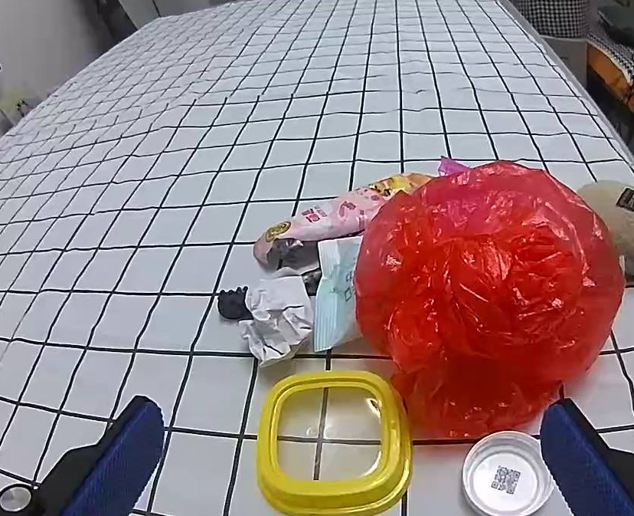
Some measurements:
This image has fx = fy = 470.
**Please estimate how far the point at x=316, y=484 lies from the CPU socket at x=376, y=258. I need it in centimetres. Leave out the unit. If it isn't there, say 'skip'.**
skip

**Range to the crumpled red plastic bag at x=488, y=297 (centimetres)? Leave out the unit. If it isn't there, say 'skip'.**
16.4

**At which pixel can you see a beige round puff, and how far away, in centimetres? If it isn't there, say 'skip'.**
x=633, y=231, 22.4 cm

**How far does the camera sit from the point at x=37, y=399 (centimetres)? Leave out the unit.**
24.3

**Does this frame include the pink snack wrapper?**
Yep.

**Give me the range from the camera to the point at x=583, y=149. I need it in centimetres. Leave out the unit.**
35.0

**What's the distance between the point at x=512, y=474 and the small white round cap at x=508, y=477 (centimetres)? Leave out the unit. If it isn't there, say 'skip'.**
0.2

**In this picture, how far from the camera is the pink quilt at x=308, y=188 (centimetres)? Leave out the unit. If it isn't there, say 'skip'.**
skip

